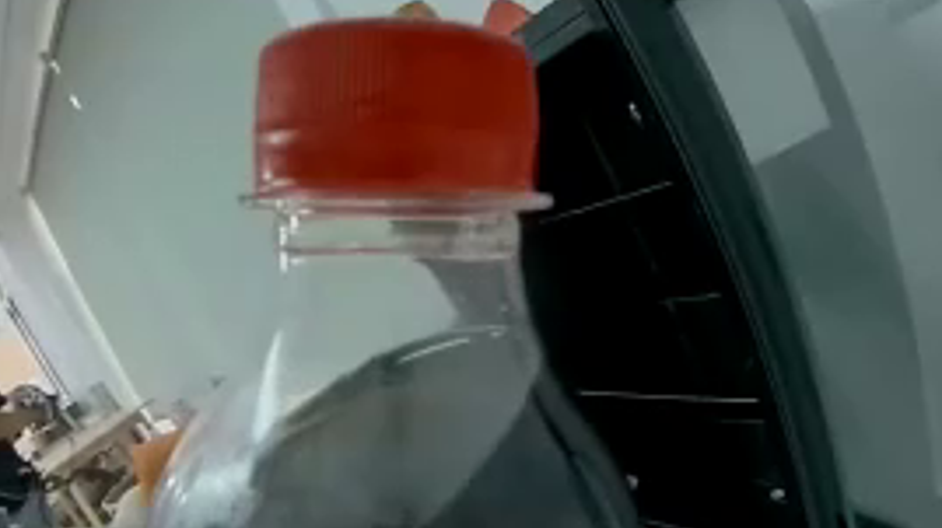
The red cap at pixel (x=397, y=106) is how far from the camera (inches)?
about 2.8 in
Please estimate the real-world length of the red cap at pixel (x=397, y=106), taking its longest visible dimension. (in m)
about 0.045 m
